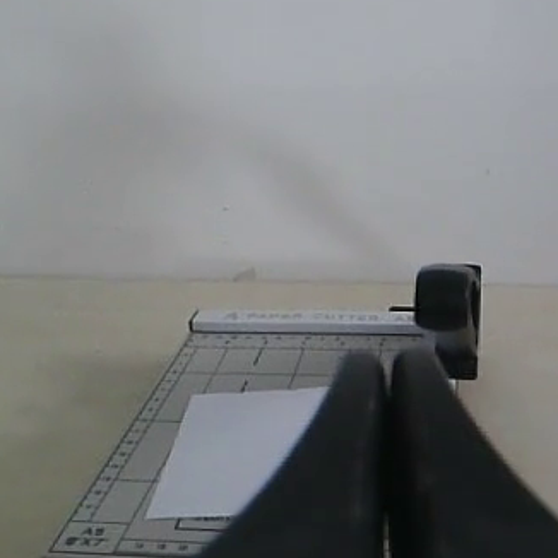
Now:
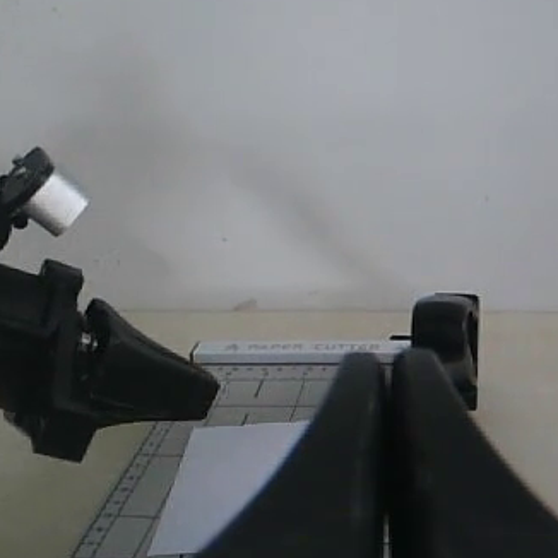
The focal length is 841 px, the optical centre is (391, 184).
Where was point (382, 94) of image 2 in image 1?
[385, 65]
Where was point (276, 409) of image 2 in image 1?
[275, 377]
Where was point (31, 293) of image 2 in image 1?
moved
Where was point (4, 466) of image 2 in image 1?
[3, 429]
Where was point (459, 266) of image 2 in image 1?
[459, 238]
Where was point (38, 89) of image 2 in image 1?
[38, 54]
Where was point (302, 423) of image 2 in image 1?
[300, 391]
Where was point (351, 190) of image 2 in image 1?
[352, 161]
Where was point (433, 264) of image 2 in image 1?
[434, 236]
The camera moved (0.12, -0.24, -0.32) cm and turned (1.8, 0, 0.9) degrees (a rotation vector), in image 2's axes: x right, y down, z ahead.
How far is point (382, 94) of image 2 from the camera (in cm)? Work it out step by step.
Match in image 1: (385, 65)
Lens distortion: small
With the camera's turn undone = (385, 65) rotated by (-1.8, 0, -0.9) degrees = (383, 92)
Disparity in y = 92 - 94 = -2 px, too small to triangulate
Estimated depth ≈ 65.6 cm
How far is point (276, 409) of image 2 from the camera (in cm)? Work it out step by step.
Match in image 1: (275, 377)
Lens distortion: small
With the camera's turn undone = (275, 377) rotated by (-1.8, 0, -0.9) degrees = (277, 407)
Disparity in y = 407 - 409 = -2 px, too small to triangulate
Estimated depth ≈ 51.6 cm
